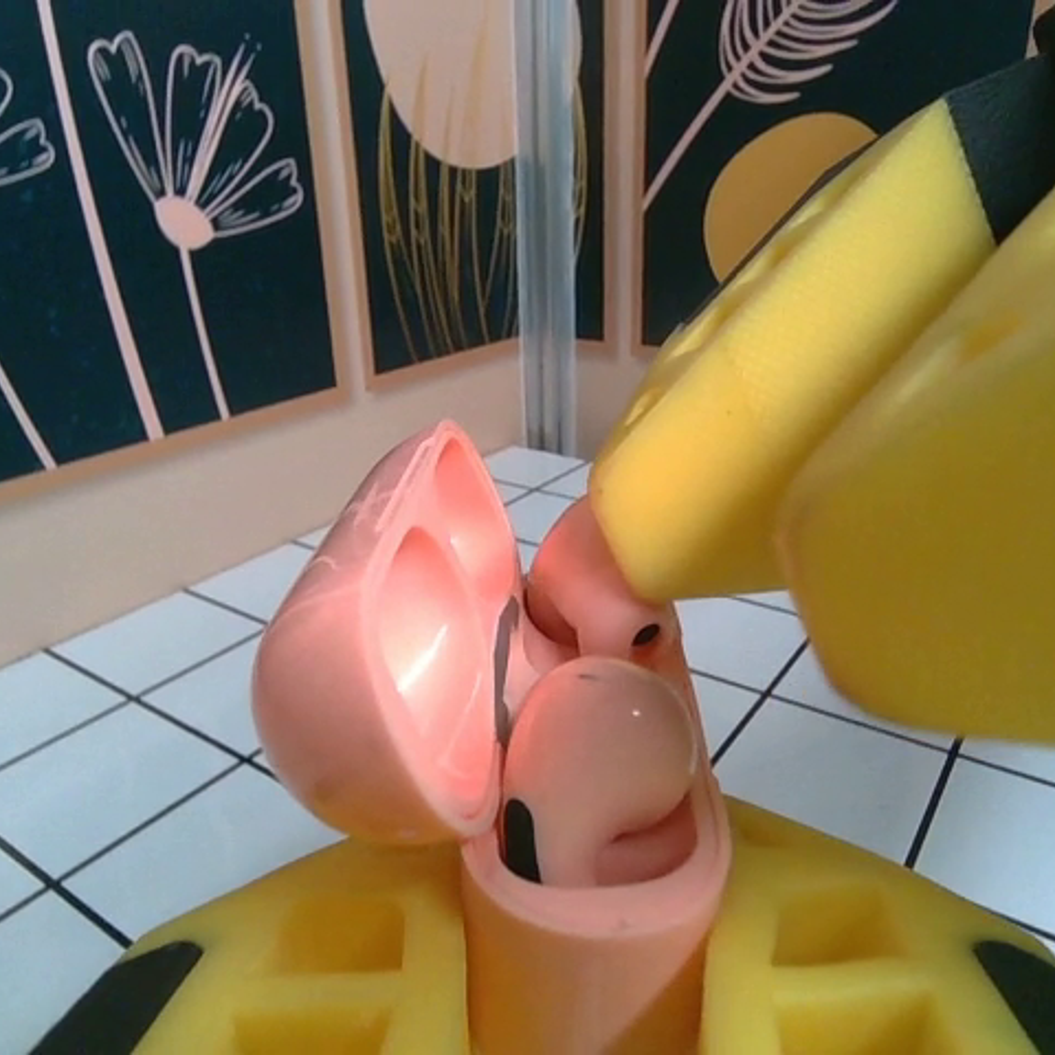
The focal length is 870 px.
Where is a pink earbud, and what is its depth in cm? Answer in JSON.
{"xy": [601, 763], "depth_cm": 6.7}
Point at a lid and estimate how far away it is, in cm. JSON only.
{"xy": [381, 658], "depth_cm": 5.9}
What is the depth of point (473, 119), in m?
0.776
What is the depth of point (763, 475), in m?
0.090
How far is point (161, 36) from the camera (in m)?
0.531
